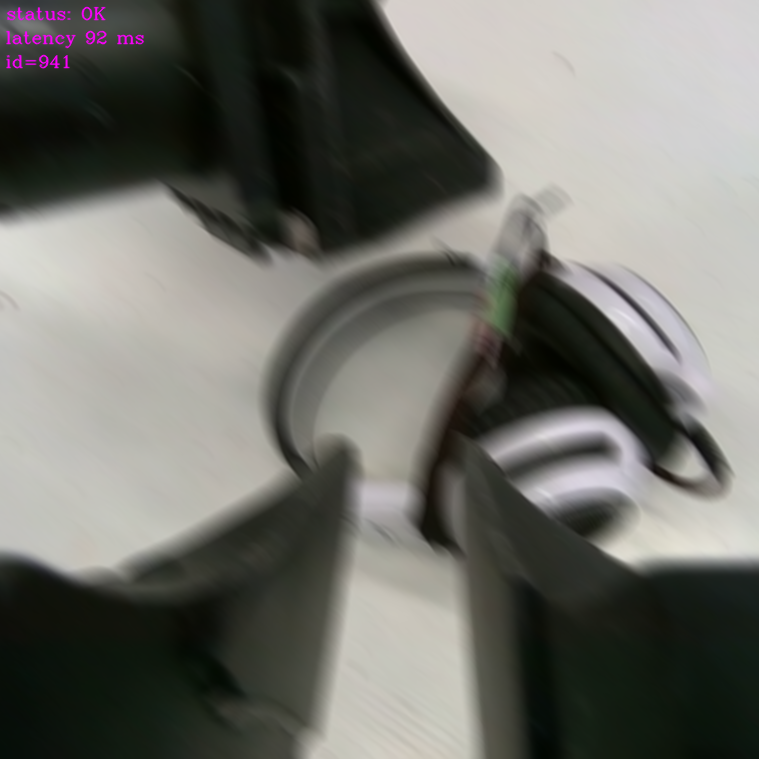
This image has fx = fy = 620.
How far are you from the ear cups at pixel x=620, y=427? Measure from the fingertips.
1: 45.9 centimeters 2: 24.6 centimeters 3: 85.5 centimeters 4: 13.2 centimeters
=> 4
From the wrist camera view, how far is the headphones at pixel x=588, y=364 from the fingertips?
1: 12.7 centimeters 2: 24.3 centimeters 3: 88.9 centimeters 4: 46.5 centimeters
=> 1
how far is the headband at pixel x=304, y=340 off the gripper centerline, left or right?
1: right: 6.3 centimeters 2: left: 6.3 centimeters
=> 2
